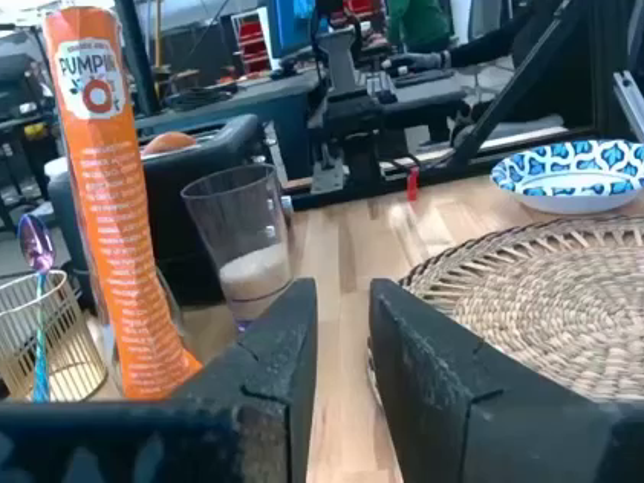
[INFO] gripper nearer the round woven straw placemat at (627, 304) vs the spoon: round woven straw placemat
